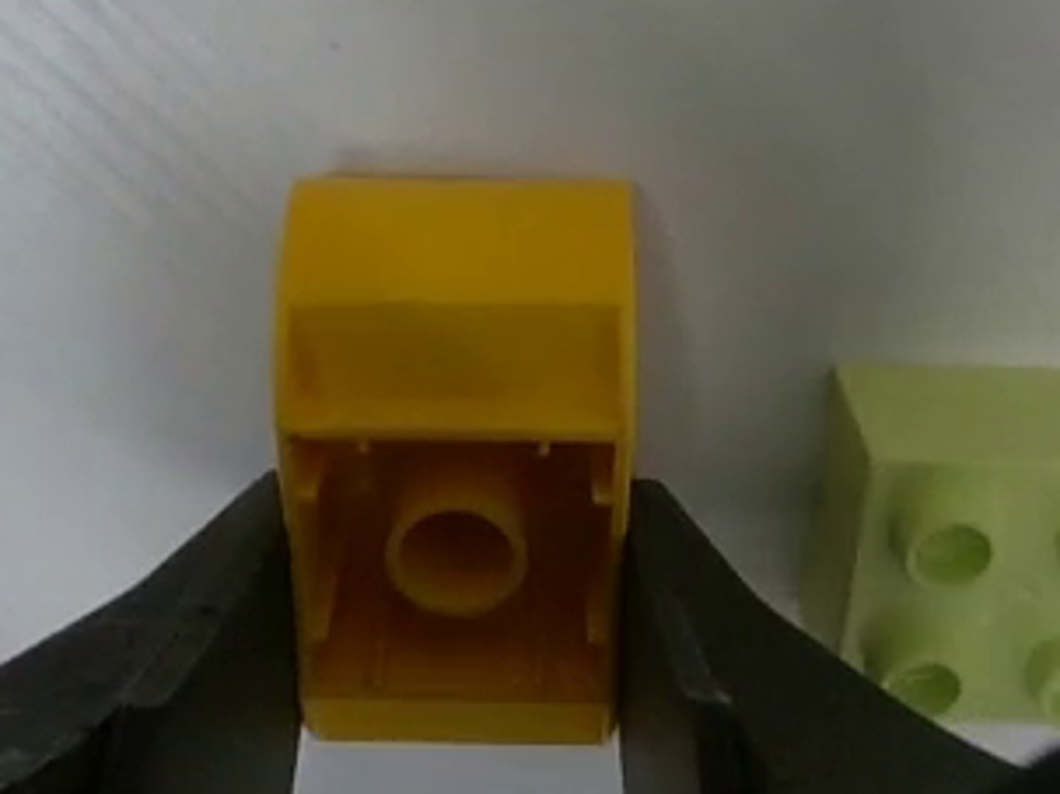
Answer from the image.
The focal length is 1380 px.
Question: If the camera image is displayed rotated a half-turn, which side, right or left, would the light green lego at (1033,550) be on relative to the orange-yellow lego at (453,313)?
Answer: left

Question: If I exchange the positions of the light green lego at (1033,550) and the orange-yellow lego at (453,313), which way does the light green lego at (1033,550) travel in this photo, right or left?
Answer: left

